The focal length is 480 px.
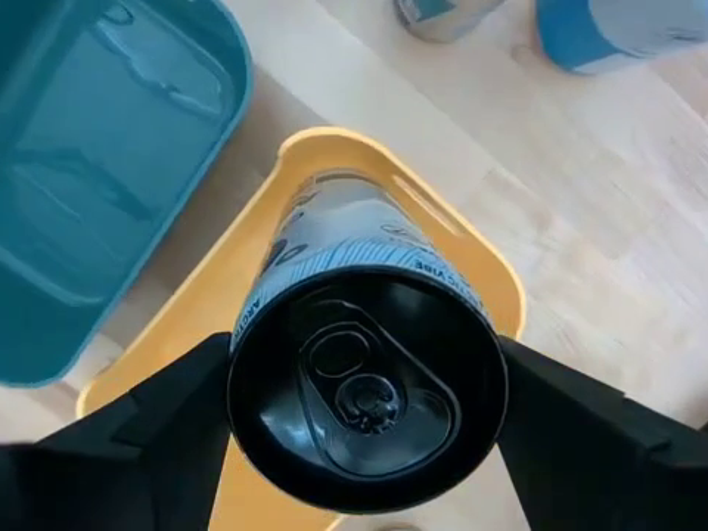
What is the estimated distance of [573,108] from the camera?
287 mm

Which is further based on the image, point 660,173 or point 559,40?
point 660,173

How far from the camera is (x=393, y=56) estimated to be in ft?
0.894

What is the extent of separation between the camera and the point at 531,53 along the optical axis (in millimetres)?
278

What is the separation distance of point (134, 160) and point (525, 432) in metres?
0.258

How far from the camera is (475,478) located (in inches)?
13.11

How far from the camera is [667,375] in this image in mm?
332

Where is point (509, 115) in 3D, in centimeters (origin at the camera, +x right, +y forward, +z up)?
(9.0, 28.5, 8.7)

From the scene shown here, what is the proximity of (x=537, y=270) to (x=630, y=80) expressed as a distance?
121mm

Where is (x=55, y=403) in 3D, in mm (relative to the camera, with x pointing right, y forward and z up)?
(-198, 300, -92)

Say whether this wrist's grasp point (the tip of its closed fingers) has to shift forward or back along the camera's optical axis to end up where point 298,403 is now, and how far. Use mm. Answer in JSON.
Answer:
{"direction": "back", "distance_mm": 20}

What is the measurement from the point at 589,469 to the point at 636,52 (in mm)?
212

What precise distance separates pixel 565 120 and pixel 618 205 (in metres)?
0.063

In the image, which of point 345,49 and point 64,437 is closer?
point 64,437

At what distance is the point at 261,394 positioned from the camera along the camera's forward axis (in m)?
0.088

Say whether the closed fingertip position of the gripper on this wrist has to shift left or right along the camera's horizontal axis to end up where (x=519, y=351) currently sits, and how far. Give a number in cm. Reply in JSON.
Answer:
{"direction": "right", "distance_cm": 3.1}

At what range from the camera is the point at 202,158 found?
0.890 ft

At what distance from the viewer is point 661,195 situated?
0.995 ft

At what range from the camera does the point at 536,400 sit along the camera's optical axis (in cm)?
8.5

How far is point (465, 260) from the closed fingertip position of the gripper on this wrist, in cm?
14.1

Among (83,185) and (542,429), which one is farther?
(83,185)

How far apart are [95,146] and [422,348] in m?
0.255

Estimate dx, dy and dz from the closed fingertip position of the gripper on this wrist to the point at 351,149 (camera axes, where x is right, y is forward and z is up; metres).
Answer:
(-0.004, 0.097, 0.069)

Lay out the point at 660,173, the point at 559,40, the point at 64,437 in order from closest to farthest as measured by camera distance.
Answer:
1. the point at 64,437
2. the point at 559,40
3. the point at 660,173

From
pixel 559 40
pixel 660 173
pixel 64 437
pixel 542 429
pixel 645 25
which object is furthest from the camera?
pixel 660 173

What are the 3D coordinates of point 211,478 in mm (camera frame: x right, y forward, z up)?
(-25, 83, -38)

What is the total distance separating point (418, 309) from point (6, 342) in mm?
236
